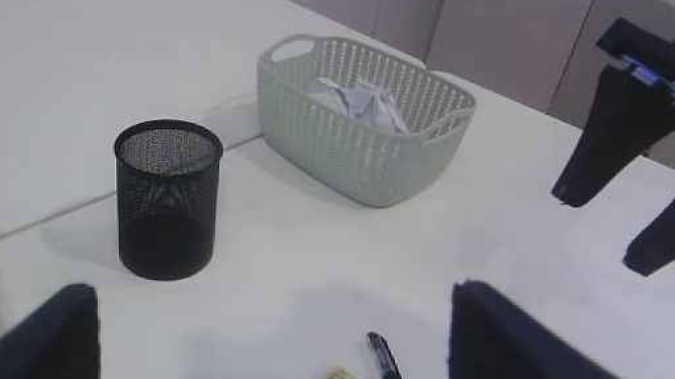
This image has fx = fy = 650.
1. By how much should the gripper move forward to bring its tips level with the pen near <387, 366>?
0.280 m.
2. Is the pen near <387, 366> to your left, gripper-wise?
No.
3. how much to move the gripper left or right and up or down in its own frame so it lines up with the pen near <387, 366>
Right 0.084 m; down 0.234 m.
